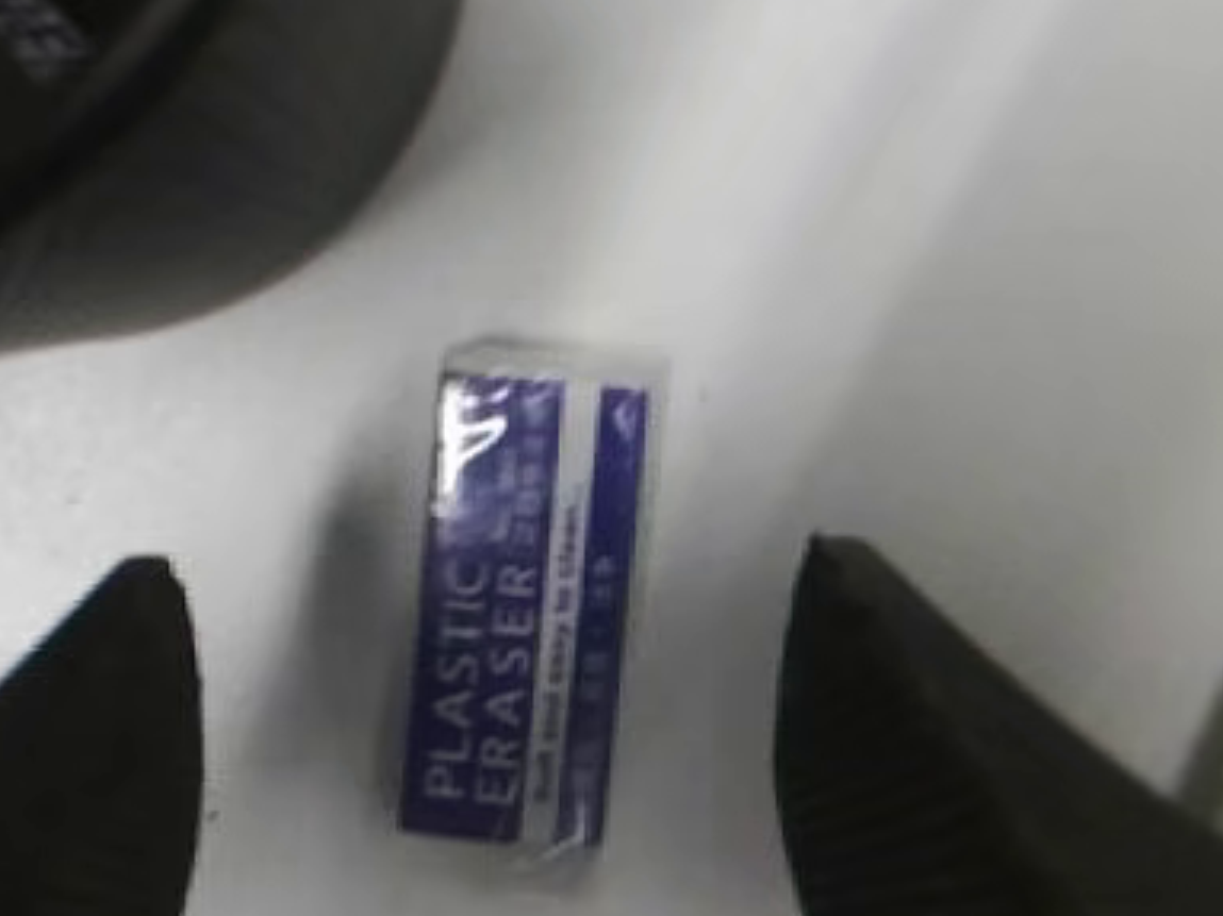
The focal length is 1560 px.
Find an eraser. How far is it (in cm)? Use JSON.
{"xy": [541, 483], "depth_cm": 13.1}
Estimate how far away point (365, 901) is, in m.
0.144
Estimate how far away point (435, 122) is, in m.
0.140
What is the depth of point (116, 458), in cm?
14.2
